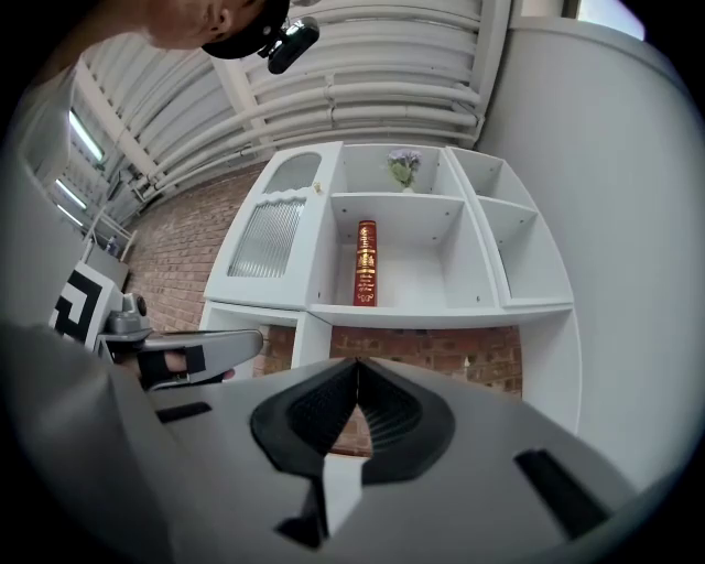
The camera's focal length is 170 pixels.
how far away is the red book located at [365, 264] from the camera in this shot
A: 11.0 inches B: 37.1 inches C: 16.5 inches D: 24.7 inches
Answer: C
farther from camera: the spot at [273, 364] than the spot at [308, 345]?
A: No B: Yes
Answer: B
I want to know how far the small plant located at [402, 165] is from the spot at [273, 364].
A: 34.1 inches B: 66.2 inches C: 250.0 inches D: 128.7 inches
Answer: A
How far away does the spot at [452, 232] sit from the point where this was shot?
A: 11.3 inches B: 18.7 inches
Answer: B
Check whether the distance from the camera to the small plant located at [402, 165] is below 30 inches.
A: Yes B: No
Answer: A
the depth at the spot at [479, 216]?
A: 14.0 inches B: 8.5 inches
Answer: A
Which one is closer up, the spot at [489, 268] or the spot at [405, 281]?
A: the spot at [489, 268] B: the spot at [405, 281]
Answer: A
